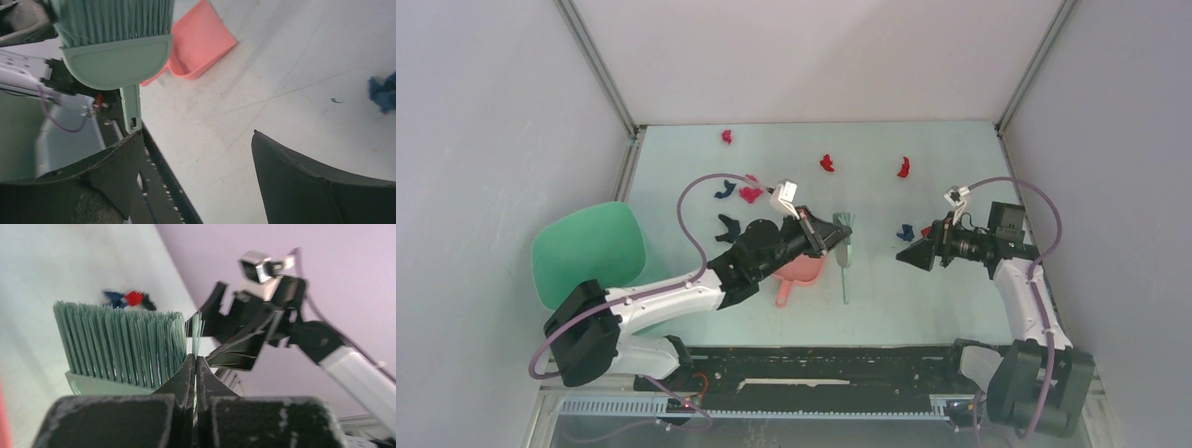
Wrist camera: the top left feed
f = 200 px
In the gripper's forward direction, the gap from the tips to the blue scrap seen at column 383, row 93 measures 5 cm.
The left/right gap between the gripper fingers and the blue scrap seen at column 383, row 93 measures 17 cm to the right.
